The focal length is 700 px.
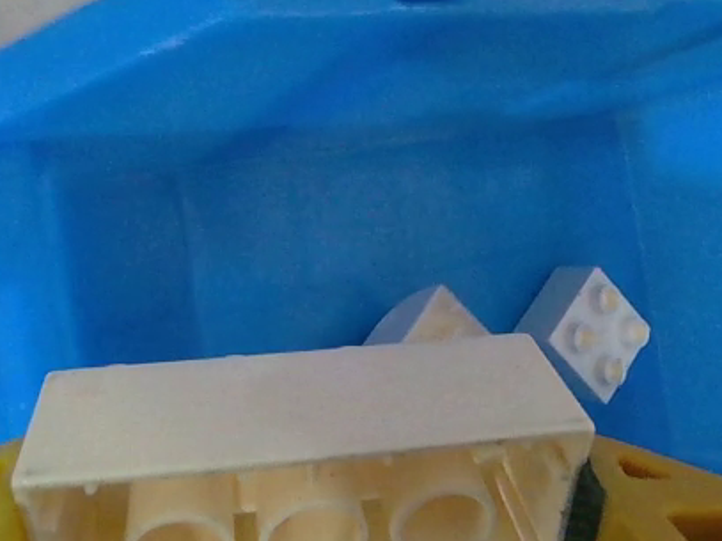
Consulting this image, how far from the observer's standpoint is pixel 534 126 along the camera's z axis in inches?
9.46

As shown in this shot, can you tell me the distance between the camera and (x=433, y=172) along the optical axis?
8.92 inches

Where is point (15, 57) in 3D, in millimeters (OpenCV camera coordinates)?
(-55, -34, 105)

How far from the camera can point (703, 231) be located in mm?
246

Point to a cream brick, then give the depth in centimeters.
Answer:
(291, 474), 8.2 centimeters

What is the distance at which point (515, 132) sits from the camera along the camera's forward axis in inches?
9.50

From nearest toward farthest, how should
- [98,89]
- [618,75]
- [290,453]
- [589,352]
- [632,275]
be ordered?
[290,453], [98,89], [618,75], [589,352], [632,275]

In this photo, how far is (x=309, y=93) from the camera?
0.133m

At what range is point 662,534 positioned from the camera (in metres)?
0.073

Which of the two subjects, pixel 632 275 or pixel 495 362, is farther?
pixel 632 275

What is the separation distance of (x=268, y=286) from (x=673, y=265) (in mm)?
150

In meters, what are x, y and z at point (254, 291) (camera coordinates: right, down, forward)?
(-0.030, 0.006, 0.197)

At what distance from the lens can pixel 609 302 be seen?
9.08 inches

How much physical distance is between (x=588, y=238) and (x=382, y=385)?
0.189 m

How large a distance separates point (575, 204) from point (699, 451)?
0.098m

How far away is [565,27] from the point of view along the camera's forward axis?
12.0cm

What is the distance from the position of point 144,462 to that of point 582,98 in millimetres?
176
